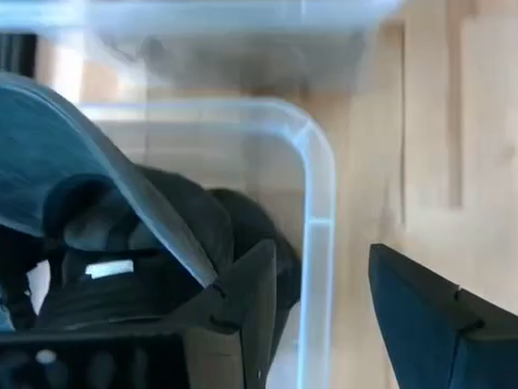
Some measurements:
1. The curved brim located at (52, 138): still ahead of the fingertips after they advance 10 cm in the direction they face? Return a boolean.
False
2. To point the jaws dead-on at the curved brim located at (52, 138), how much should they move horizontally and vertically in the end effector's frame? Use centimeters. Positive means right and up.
(-13.2, 2.3)
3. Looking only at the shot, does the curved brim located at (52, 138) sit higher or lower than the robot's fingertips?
Higher
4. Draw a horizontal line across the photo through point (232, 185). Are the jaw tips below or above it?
Below
